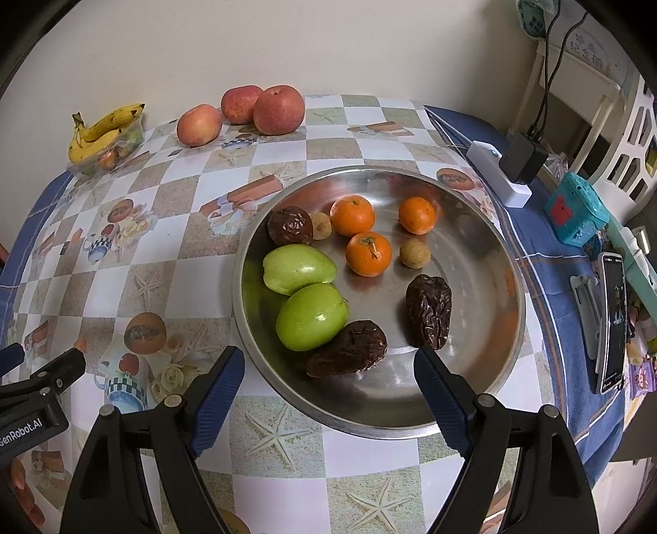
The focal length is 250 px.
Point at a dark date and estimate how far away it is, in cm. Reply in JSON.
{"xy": [349, 349], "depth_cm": 15.1}
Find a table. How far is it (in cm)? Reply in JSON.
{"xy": [288, 464], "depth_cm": 13.7}
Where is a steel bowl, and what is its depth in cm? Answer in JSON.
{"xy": [485, 357], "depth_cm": 16.0}
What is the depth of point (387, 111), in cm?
35.3
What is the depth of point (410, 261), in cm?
19.9
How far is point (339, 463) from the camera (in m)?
0.14
